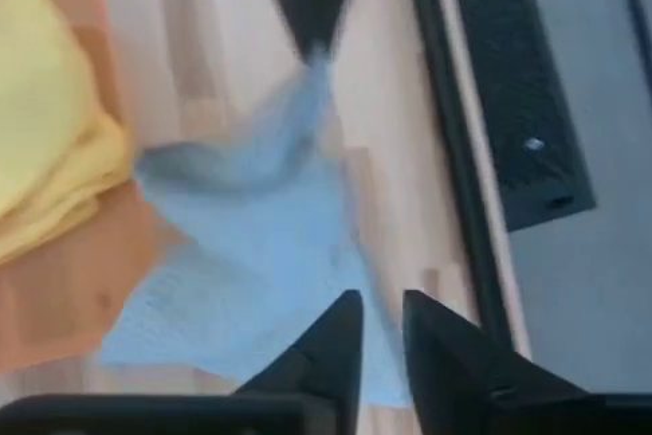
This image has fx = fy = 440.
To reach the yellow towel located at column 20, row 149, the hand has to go left.
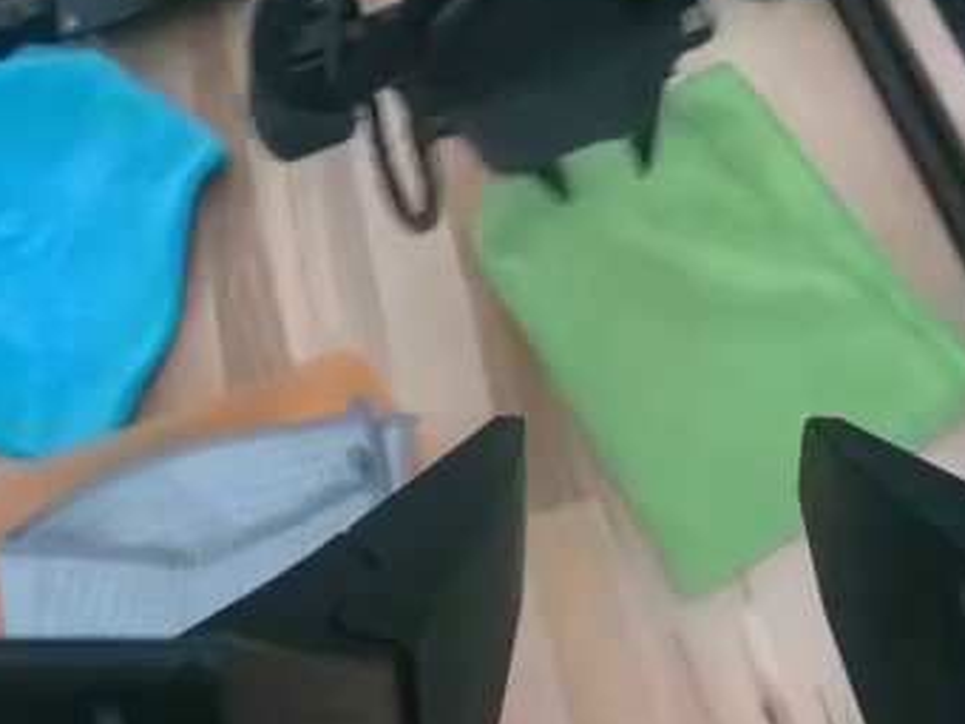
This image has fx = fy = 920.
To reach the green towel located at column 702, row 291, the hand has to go right.
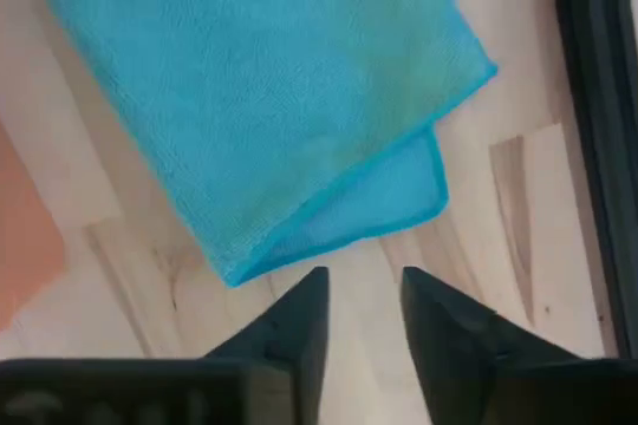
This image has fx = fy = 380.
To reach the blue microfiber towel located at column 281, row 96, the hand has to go left.
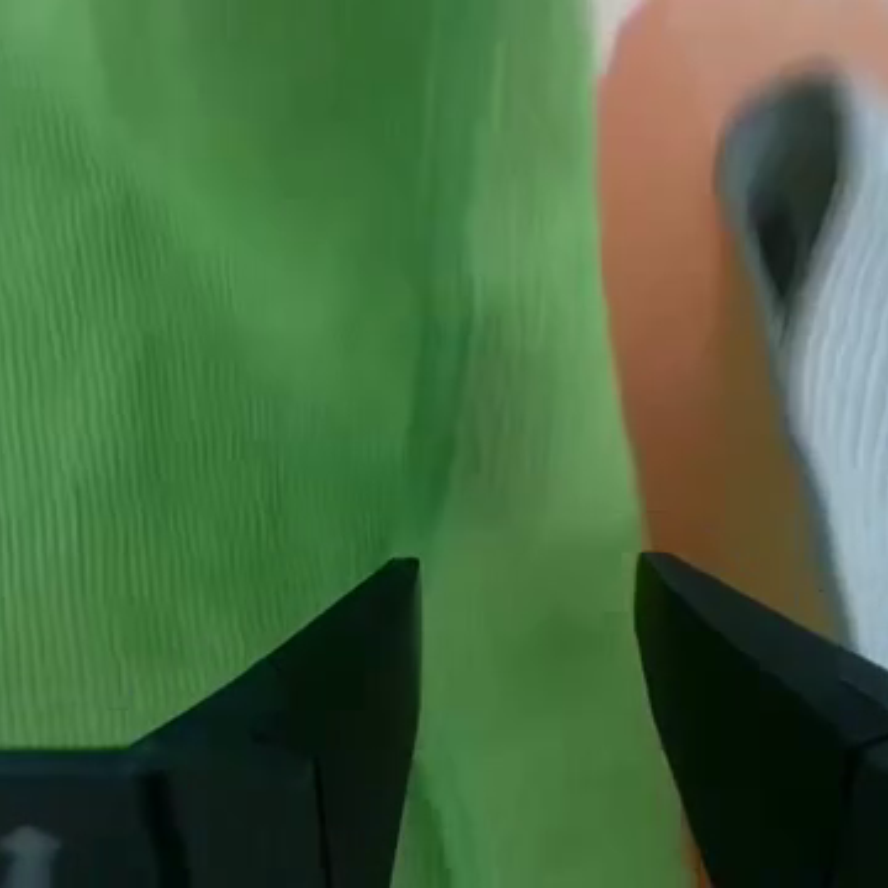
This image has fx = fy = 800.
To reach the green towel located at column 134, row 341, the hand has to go left.
